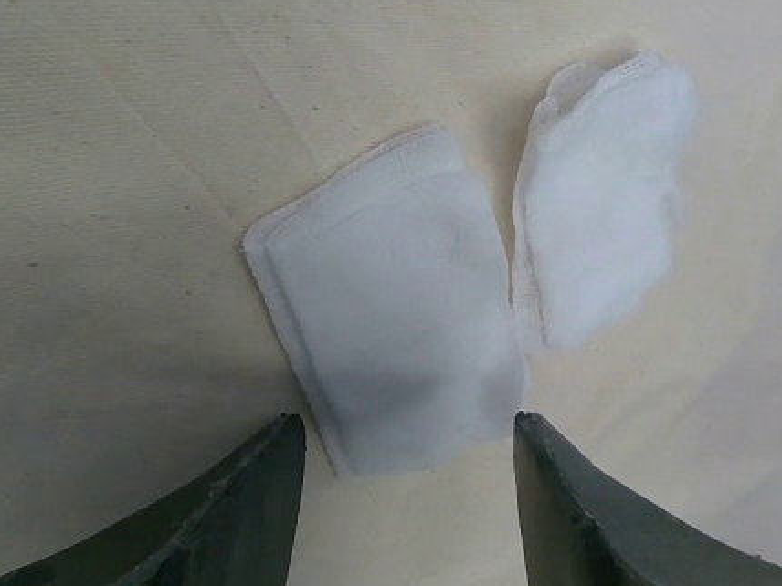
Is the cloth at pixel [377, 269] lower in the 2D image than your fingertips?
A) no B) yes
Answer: A)
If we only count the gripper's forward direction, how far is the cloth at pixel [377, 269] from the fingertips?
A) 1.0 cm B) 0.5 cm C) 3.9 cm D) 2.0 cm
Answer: D)
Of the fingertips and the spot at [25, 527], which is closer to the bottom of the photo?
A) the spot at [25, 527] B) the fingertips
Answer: A)
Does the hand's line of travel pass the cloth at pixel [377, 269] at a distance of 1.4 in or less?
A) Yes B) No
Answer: A)
